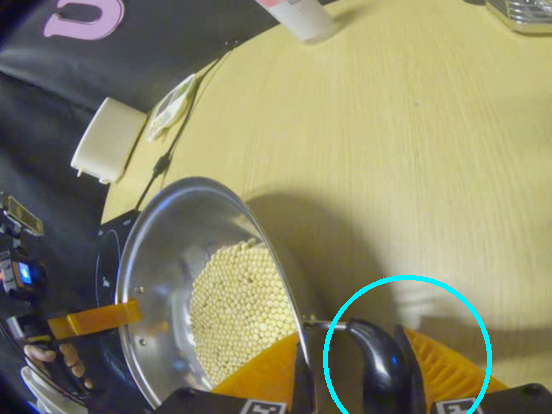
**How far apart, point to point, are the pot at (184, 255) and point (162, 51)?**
approximately 58.3 centimeters

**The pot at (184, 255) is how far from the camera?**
approximately 27.7 centimeters

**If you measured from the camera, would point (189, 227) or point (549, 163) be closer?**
point (549, 163)

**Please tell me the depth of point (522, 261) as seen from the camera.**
approximately 10.8 centimeters

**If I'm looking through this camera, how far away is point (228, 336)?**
approximately 23.4 centimeters

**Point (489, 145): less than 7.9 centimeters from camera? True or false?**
false

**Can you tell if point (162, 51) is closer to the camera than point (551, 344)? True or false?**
false

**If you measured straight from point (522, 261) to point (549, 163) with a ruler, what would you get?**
approximately 7.8 centimeters

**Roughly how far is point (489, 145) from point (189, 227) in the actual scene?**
approximately 26.3 centimeters

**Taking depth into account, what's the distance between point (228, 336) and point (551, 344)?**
approximately 26.0 centimeters

